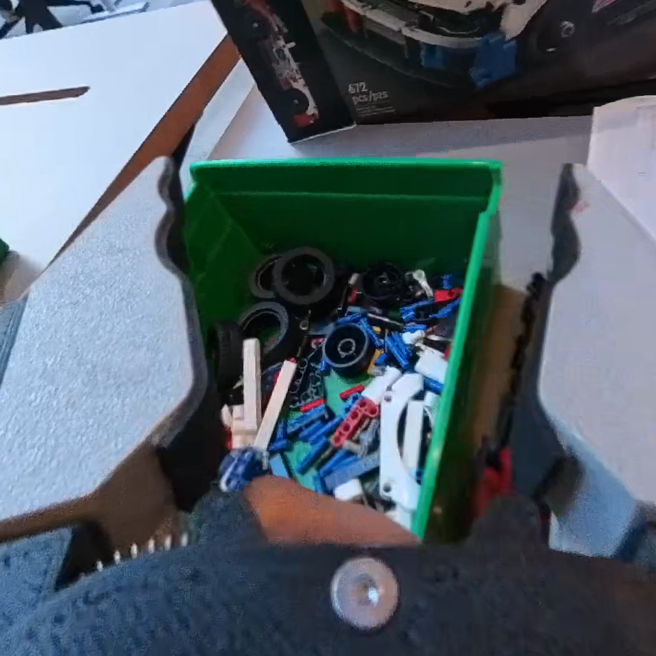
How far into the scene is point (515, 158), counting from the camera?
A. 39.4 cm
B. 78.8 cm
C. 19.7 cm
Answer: A
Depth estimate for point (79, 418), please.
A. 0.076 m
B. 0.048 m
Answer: A
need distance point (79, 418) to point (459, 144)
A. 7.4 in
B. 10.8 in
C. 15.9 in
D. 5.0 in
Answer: C
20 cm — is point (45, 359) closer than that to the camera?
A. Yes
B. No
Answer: A
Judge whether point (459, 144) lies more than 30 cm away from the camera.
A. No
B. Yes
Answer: B
